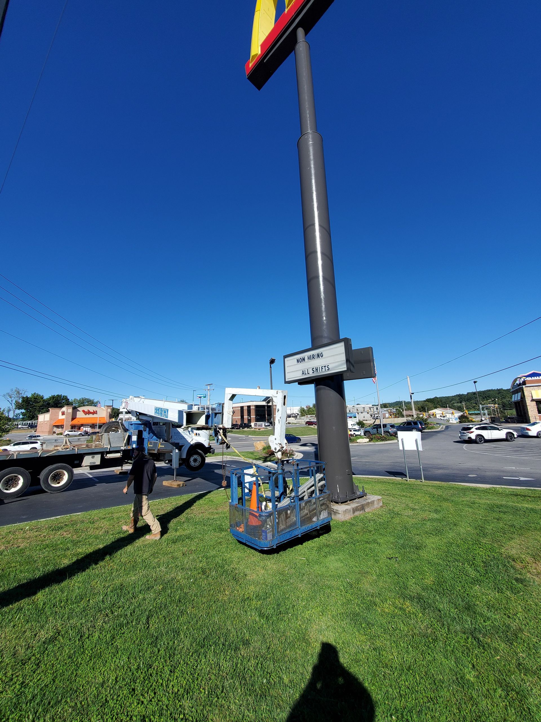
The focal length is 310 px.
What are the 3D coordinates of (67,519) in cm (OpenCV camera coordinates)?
(-527, 411, 808)

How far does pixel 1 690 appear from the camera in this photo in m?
2.73

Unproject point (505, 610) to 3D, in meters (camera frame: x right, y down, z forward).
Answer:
(2.75, 2.92, 3.65)

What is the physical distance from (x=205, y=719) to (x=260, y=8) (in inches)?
737

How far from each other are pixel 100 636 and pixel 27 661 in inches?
25.1

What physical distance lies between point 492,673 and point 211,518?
615cm

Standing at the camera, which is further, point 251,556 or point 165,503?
point 165,503

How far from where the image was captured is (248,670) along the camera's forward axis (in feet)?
9.45

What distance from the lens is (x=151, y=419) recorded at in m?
15.3

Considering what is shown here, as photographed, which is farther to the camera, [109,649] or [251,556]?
[251,556]

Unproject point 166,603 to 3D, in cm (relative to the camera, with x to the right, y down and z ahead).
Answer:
(-135, 314, 403)

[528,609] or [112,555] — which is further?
[112,555]

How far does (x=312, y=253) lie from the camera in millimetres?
8758

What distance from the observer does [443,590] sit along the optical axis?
4.07 meters

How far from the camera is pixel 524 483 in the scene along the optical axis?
10.9m

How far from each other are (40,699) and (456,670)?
364 centimetres

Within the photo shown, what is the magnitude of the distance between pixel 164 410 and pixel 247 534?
33.9ft

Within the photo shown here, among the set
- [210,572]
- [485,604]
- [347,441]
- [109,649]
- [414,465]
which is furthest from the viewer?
[414,465]

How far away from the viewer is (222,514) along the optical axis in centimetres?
802

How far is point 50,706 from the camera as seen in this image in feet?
8.43

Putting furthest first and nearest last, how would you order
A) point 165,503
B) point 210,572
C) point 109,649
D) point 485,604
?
point 165,503 → point 210,572 → point 485,604 → point 109,649

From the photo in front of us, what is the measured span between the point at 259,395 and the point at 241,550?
8722 millimetres

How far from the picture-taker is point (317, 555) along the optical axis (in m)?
5.32
